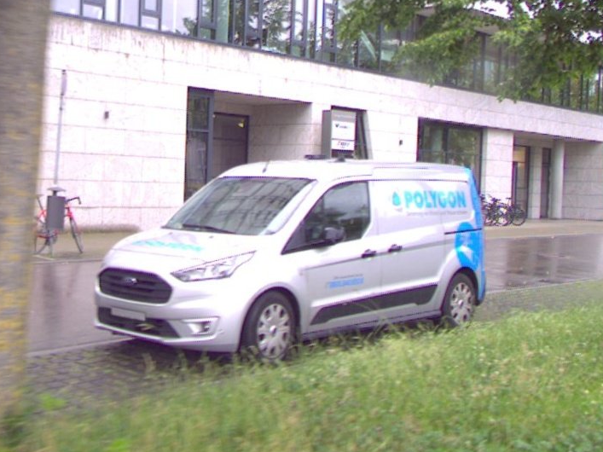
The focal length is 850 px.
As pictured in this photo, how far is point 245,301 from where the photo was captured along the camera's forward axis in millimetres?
6961

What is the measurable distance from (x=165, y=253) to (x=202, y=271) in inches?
16.9

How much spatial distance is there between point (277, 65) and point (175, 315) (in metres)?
18.3

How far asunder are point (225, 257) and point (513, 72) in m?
7.28

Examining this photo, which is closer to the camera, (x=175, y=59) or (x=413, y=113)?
(x=175, y=59)

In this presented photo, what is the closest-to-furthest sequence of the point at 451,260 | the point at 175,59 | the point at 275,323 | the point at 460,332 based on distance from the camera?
1. the point at 275,323
2. the point at 460,332
3. the point at 451,260
4. the point at 175,59

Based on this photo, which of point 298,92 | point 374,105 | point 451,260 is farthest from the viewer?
point 374,105

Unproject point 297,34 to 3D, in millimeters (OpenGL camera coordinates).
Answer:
(-187, 5723, -26622)

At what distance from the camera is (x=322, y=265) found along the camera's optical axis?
771cm

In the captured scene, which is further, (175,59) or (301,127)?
(301,127)

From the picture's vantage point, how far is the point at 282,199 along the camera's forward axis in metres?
9.34

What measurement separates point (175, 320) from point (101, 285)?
0.96 m

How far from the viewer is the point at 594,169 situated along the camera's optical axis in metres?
43.7

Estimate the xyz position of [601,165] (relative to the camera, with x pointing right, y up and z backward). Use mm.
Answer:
(13663, 2766, -43480)

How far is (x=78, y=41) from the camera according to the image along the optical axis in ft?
61.5

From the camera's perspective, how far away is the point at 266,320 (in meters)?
7.15

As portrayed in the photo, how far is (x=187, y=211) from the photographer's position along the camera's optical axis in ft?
27.8

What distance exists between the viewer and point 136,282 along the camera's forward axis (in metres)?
7.10

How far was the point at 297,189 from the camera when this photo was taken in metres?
9.34

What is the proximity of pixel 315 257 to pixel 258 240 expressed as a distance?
0.68 metres

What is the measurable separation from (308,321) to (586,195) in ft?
127

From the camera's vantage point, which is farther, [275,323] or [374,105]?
[374,105]

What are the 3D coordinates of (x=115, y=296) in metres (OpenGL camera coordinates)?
(-1.60, -0.59, -7.17)
